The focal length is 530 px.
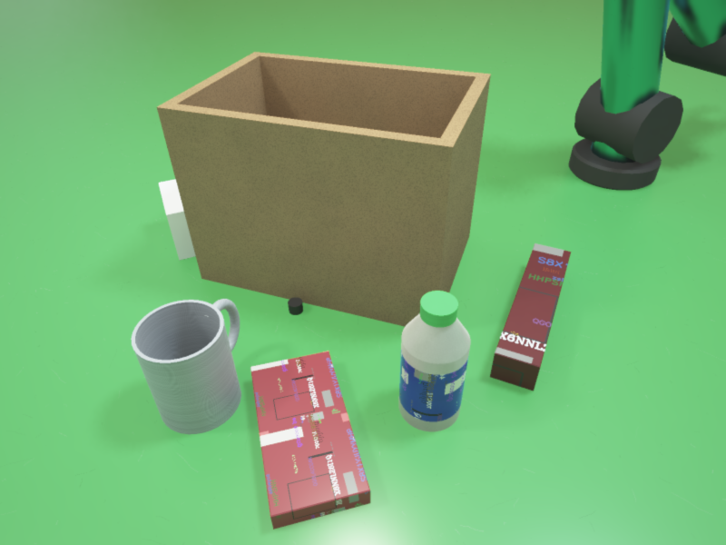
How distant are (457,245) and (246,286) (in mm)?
259

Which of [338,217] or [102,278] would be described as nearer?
[338,217]

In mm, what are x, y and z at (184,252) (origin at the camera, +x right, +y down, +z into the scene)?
(-234, -26, 689)

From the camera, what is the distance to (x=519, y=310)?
1.819ft

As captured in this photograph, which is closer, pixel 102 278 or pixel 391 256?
pixel 391 256

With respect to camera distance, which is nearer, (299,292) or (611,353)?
(611,353)

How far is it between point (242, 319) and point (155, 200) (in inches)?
12.94

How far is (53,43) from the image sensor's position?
5.084 ft

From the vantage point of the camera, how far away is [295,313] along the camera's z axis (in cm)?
60.4

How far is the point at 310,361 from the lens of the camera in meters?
0.523

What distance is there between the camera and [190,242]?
2.244ft

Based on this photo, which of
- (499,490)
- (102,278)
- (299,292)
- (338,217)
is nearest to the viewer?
(499,490)

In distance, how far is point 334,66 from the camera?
63.4cm

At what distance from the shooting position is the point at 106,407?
507 millimetres

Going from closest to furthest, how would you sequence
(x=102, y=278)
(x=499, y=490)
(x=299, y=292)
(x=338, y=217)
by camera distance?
(x=499, y=490), (x=338, y=217), (x=299, y=292), (x=102, y=278)

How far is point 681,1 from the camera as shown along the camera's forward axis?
690 millimetres

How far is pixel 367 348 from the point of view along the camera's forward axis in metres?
0.563

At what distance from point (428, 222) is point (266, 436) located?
24.2cm

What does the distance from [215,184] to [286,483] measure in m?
0.312

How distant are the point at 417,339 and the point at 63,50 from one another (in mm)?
1543

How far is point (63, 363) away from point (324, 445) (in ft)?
1.003

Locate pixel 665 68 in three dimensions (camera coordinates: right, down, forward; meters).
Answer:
(0.737, -0.496, 1.280)

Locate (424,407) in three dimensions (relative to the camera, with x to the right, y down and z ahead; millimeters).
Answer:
(54, 118, 460)
